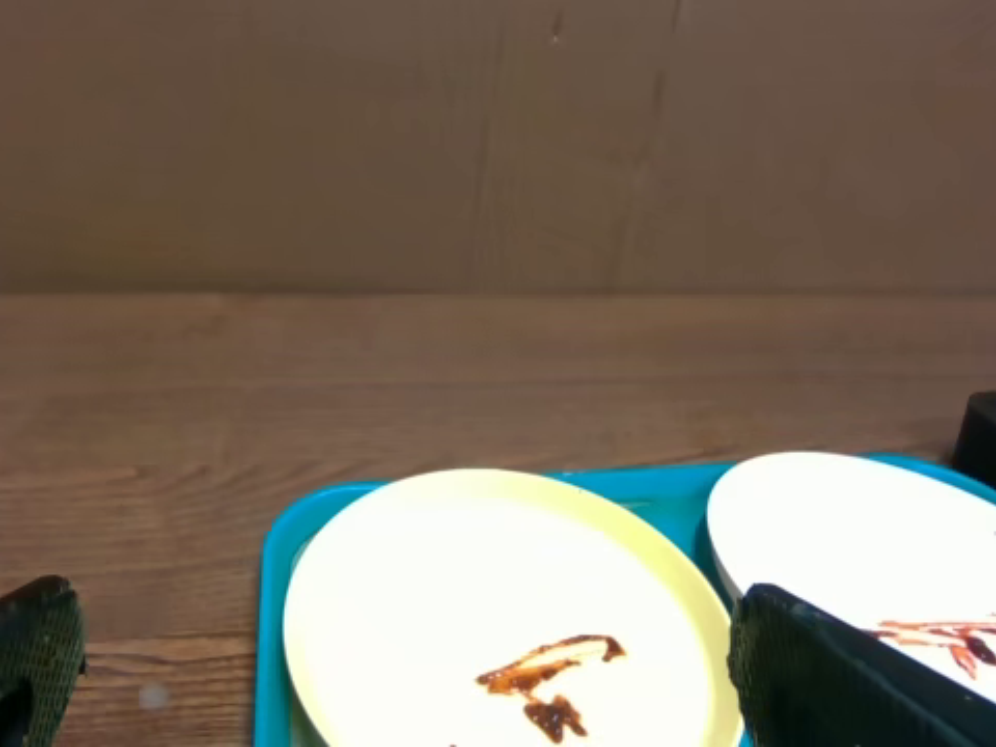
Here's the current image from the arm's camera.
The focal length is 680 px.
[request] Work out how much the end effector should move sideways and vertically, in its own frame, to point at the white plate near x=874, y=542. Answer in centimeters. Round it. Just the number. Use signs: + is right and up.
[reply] 25, -16
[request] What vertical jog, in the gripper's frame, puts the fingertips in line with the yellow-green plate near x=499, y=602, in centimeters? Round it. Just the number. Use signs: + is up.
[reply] -15
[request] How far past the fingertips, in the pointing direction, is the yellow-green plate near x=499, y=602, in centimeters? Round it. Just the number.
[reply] 16
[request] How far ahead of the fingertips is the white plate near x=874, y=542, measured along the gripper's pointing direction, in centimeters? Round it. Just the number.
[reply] 21
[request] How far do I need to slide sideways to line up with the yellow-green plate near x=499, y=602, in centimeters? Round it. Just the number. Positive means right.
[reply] 4
